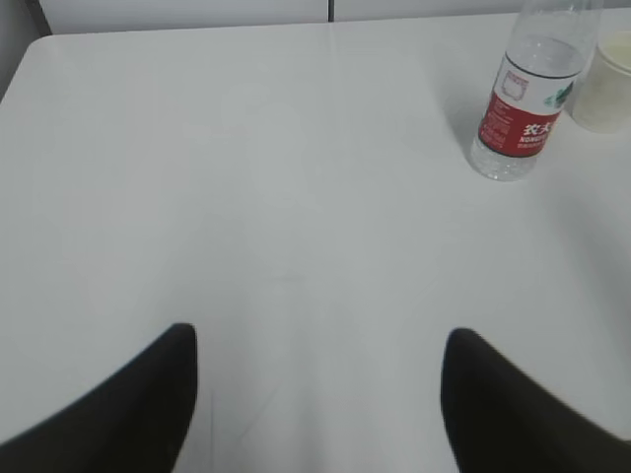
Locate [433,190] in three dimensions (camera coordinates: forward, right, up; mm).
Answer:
(452, 110, 28)

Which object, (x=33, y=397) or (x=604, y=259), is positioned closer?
(x=33, y=397)

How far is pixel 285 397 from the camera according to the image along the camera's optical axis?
323mm

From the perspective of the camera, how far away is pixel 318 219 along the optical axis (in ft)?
1.40

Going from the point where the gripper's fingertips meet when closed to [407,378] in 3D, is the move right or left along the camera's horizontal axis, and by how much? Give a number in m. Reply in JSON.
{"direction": "right", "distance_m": 0.060}

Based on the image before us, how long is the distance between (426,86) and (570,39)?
222mm

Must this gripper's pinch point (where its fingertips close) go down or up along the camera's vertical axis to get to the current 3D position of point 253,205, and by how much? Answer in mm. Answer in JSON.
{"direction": "up", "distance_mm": 49}

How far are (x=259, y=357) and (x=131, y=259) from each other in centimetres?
13.8

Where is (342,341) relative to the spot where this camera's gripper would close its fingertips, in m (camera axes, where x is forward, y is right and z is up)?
(0.230, 0.017, -0.052)

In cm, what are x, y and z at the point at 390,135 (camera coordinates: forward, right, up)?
(50.6, 7.9, 8.9)

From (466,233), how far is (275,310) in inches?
7.00

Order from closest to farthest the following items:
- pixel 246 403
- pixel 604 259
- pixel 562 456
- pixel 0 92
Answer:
pixel 562 456 < pixel 246 403 < pixel 604 259 < pixel 0 92

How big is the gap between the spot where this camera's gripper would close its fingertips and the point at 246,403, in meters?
0.22

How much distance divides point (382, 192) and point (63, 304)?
0.28 m

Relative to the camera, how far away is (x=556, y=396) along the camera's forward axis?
0.32 metres

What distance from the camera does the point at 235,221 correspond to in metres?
0.42

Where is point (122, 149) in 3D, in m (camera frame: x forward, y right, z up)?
(0.483, -0.191, 0.071)

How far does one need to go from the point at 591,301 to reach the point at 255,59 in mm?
442

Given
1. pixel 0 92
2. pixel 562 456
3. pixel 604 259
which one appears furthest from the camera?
pixel 0 92

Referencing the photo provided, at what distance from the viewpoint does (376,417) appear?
0.32 metres

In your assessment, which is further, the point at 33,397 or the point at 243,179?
the point at 243,179

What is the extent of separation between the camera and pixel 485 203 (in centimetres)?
44.2

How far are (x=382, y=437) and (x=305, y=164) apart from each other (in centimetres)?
25.9

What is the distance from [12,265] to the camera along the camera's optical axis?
15.33 inches

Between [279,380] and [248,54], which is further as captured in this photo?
[248,54]

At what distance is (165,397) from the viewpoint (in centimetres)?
9.0

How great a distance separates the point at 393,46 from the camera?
0.62 metres
